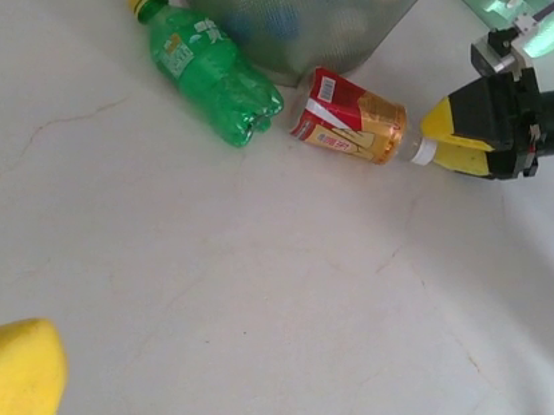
- From the green bottle located at 201,62, is the gripper toward the left or right edge of the image?
- right
- Would the gripper's fingertips stop short of the green bottle located at 201,62 on a forward move of 600 mm? (yes/no)
- no
